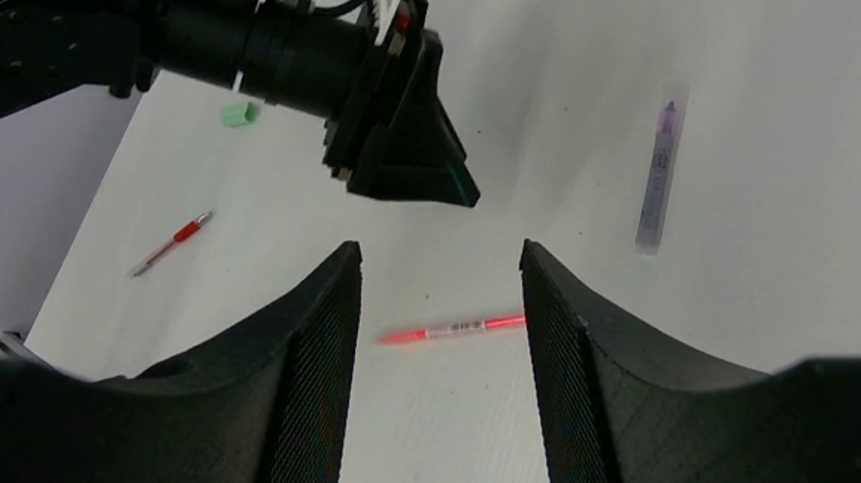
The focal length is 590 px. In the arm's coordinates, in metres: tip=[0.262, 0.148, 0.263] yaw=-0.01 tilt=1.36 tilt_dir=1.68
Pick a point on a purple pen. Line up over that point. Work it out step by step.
Purple pen: pixel (667, 128)
Going straight down, the gripper lands at: (653, 371)
Error right in the picture ≈ 0.035 m
Error up in the picture ≈ 0.154 m
Picture right, in the arm's axes = (cos(yaw), sin(yaw)) = (cos(-0.01), sin(-0.01)) = (1.000, -0.010)
Picture up, in the arm's axes = (-sin(yaw), cos(yaw)) = (0.010, 1.000)
Move = error right × picture right + error up × picture up = 0.035 × (1.000, -0.010) + 0.154 × (0.010, 1.000) = (0.037, 0.154) m
New position = tip + move = (0.262, 0.148) + (0.037, 0.154) = (0.299, 0.302) m
Distance to move = √(0.037² + 0.154²) = 0.158 m
Lined up before moving (within 0.02 m)? 0.158 ≥ 0.02, so no
